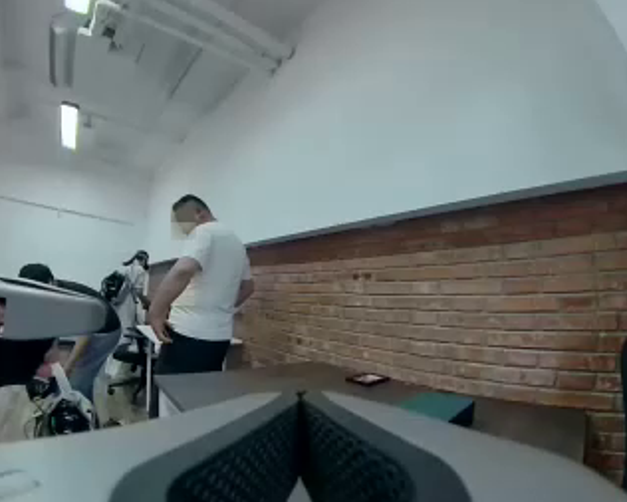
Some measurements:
<question>Which is farther away in this picture, the point at [415, 223] or the point at [82, 270]?</question>
<answer>The point at [82, 270]</answer>
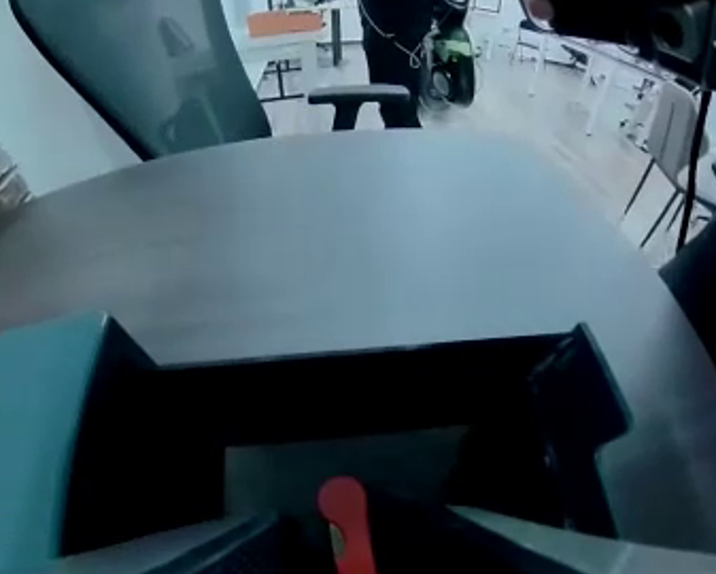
<question>Which is farther away in this picture, the point at [168, 260] or the point at [449, 334]?</question>
<answer>The point at [168, 260]</answer>
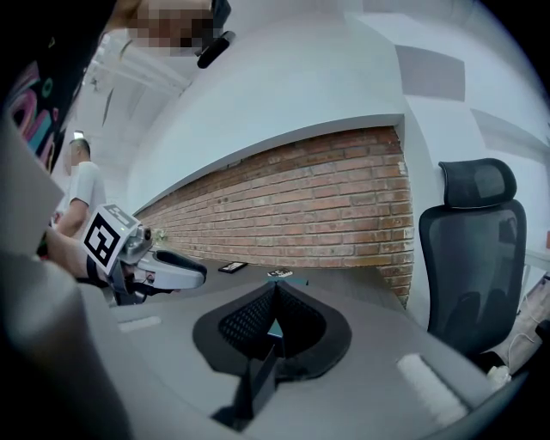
<question>Which is farther away in this picture, the point at [333, 147] or the point at [263, 307]?</question>
<answer>The point at [333, 147]</answer>
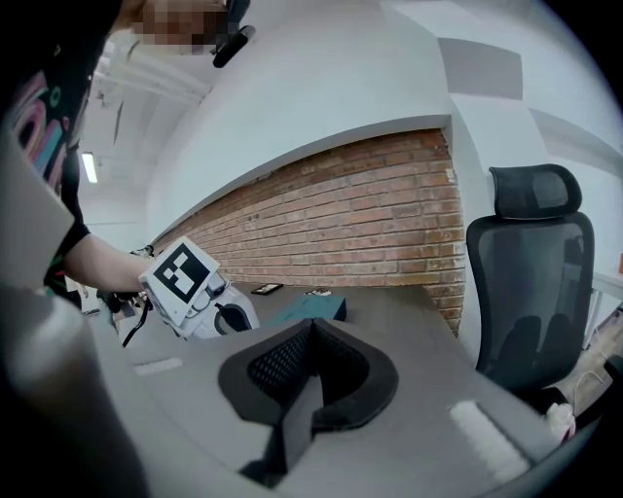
<question>Which is farther away in this picture, the point at [196, 220] or the point at [423, 139]?</question>
<answer>The point at [196, 220]</answer>
